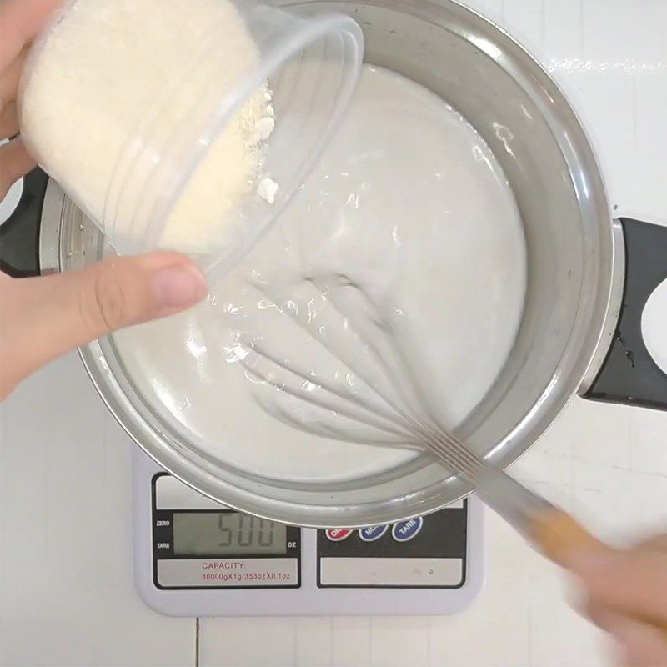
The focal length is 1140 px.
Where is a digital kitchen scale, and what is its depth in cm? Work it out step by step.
Position in the image: (296, 559)
Opposite edges: (136, 546), (481, 574)
Size in pixels = √((481 − 136)² + (574 − 546)²) = 346 px
Physical size ≈ 16.0 cm
Depth = focal length × physical size / size in pixels = 1140 × 16.0 / 346 = 52.7 cm
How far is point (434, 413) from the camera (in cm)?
54.1
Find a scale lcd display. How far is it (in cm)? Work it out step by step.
Position in the image: (226, 534)
Opposite edges: (173, 532), (286, 538)
Size in pixels = √((286 − 173)² + (538 − 532)²) = 113 px
Physical size ≈ 5.2 cm
Depth = focal length × physical size / size in pixels = 1140 × 5.2 / 113 = 52.5 cm
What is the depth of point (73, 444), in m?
0.53
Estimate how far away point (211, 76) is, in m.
0.43
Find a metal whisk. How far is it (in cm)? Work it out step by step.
Position in the image: (378, 396)
Opposite edges: (253, 283), (574, 546)
Size in pixels = √((574 − 253)² + (546 − 283)²) = 415 px
Physical size ≈ 19.7 cm
Depth = focal length × physical size / size in pixels = 1140 × 19.7 / 415 = 54.1 cm
